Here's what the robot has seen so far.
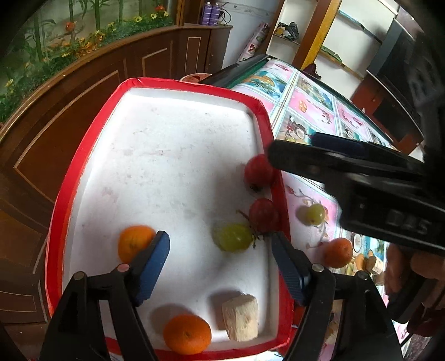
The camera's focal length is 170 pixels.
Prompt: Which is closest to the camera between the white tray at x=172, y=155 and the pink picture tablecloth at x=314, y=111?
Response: the white tray

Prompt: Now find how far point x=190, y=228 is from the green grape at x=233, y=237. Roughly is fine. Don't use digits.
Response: four centimetres

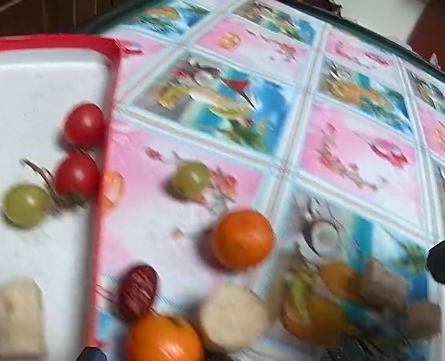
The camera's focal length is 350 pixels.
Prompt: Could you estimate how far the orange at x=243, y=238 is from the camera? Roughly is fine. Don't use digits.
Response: eighteen centimetres

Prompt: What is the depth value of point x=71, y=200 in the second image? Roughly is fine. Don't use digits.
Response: nineteen centimetres

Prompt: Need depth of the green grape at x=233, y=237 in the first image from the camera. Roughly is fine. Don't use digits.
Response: thirteen centimetres

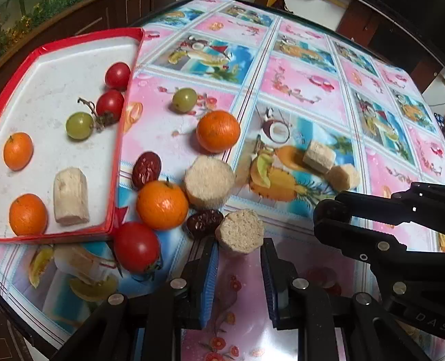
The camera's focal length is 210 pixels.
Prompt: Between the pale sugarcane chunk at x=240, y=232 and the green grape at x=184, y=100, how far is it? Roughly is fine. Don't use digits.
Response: thirteen centimetres

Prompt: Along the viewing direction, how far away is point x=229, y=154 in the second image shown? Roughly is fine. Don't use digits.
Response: twenty-six centimetres

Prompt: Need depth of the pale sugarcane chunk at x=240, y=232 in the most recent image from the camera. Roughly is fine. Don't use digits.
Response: eleven centimetres

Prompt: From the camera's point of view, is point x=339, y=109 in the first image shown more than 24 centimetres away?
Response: yes

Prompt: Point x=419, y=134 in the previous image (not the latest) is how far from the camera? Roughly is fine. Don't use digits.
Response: thirty-seven centimetres

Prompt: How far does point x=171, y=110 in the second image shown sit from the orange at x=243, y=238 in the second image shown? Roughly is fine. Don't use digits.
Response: fifteen centimetres

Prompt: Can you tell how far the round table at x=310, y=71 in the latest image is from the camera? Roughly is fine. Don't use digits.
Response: twenty-eight centimetres

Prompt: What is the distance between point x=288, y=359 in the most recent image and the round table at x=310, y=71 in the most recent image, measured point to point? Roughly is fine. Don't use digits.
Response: thirty-six centimetres

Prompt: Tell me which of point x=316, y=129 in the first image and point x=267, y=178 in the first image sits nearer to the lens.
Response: point x=267, y=178 in the first image

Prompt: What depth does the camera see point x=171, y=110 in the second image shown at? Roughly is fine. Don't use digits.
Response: twenty-nine centimetres

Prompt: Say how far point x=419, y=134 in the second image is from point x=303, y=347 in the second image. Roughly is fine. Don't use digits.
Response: thirty-two centimetres

